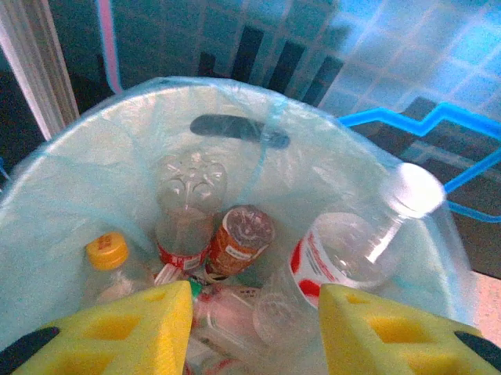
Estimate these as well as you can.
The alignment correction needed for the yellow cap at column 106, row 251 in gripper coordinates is 11.8 cm left and 8.3 cm down.
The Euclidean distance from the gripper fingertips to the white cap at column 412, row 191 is 13.5 cm.
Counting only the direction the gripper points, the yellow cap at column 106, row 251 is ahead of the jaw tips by 12.2 cm.
